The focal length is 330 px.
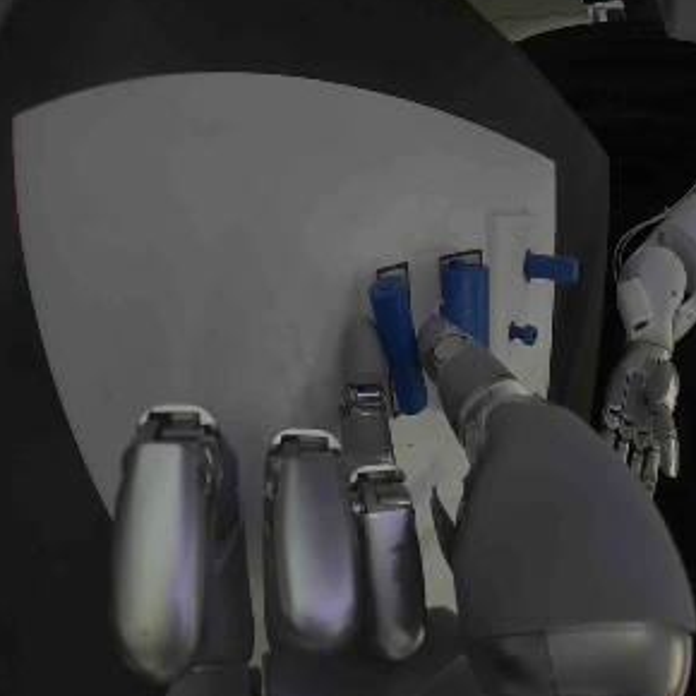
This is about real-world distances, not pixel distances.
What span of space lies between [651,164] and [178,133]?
1341mm

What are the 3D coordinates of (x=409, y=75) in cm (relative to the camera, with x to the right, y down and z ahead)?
(2.5, -11.4, 14.8)

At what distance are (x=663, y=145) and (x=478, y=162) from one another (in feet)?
3.899

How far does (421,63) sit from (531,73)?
17.1 cm

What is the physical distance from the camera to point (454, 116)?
0.563 feet

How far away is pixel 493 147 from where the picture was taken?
19.8 centimetres

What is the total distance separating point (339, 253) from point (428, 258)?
0.041 m

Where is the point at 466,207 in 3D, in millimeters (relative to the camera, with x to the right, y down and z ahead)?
(69, -71, 184)

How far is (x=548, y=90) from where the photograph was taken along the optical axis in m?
0.260

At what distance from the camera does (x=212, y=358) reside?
10.7 centimetres

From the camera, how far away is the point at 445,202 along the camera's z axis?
0.172 meters

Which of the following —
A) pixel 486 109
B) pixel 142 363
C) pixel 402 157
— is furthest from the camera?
pixel 486 109

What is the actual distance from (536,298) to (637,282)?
17.8cm

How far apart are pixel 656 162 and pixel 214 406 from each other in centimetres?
135.8

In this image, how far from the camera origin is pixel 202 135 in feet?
0.319

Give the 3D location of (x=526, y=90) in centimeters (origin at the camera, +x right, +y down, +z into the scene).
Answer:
(14.3, -19.2, 22.9)

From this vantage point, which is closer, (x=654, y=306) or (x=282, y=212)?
(x=282, y=212)

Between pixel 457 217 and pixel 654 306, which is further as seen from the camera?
pixel 654 306

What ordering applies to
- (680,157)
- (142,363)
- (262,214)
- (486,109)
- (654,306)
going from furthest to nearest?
1. (680,157)
2. (654,306)
3. (486,109)
4. (262,214)
5. (142,363)

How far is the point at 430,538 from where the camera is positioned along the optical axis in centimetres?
18.4

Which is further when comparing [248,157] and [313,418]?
[313,418]

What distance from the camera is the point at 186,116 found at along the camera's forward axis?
0.306 feet

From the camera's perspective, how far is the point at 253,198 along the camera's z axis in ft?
0.363
